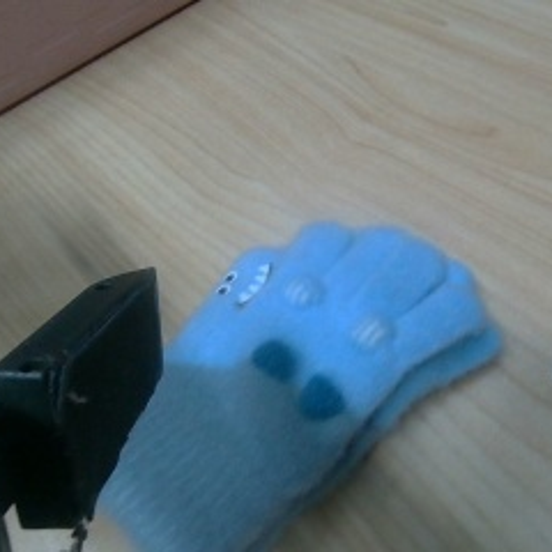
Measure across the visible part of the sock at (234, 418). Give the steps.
True span ≈ 12.8 cm
Opposite edges: (119, 516), (433, 250)
Span in pixels = sqrt((433 - 119)^2 + (516 - 250)^2) = 412 px
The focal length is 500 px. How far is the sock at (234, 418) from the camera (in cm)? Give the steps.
Distance = focal length * true span / span in pixels = 500 * 12.8 / 412 = 15.5 cm
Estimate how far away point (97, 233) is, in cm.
22.6
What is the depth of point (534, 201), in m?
0.208
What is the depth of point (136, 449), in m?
0.134
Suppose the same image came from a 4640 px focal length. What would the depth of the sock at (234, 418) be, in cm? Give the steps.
Distance = focal length * true span / span in pixels = 4640 * 12.8 / 412 = 144.2 cm
